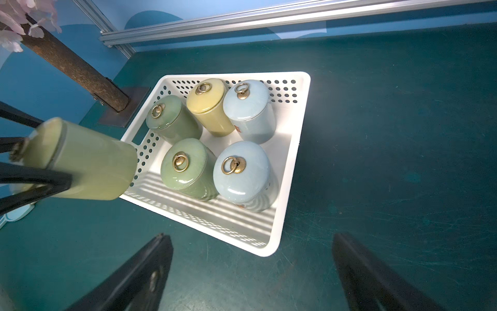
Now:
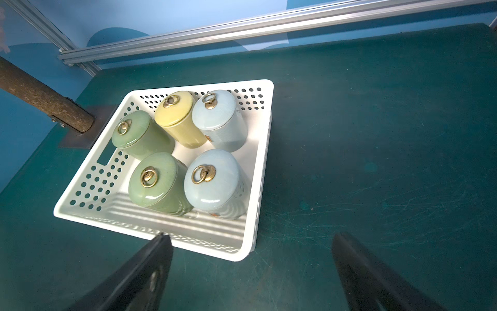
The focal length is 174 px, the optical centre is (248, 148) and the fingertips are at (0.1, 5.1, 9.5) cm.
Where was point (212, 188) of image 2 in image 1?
[242, 180]
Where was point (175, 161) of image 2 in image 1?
[205, 148]
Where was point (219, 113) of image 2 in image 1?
[251, 104]
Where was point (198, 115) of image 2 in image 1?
[230, 105]
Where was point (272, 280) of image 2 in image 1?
[293, 278]
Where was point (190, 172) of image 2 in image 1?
[220, 161]
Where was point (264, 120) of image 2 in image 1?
[297, 115]
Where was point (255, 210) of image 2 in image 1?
[284, 208]
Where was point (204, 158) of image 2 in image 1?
[234, 149]
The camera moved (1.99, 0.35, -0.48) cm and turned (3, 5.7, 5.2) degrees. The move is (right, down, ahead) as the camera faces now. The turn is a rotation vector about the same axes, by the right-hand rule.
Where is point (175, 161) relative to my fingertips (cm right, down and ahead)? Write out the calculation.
In image 1: (205, 148)
Lens distortion: small
With the camera's turn undone = (205, 148) rotated by (-3, -5.7, -5.2) degrees = (187, 162)
Disparity in x = 187 − 175 = 12 px
Pixels from centre = 187 − 248 = -61 px
Depth = (focal length × move right − pixels from centre × move ahead) ÷ disparity = (174 × 1.99 − (-61) × (-0.48)) ÷ 12 = (346.26 − 29.28) ÷ 12 = 316.98 ÷ 12 = 26.4 cm
Right of the camera ≈ -11.1 cm
Down from the camera ≈ 1.8 cm
Offset = (right, down, depth) − fingertips = (-11.1, 1.8, 26.4) − (0.1, 5.1, 9.5) = (-11.2, -3.3, 16.9) cm
If I closed now, would that point be between the fingertips? no
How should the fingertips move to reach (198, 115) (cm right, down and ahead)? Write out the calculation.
In image 1: (230, 105)
Lens distortion: small
With the camera's turn undone = (230, 105) rotated by (-3, -5.7, -5.2) degrees = (209, 117)
Disparity in x = 209 − 198 = 11 px
Pixels from centre = 209 − 248 = -39 px
Depth = (focal length × move right − pixels from centre × move ahead) ÷ disparity = (174 × 1.99 − (-39) × (-0.48)) ÷ 11 = (346.26 − 18.72) ÷ 11 = 327.54 ÷ 11 = 29.8 cm
Right of the camera ≈ -8.4 cm
Down from the camera ≈ -5.1 cm
Offset = (right, down, depth) − fingertips = (-8.4, -5.1, 29.8) − (0.1, 5.1, 9.5) = (-8.5, -10.2, 20.3) cm
If I closed now, would that point be between the fingertips? no
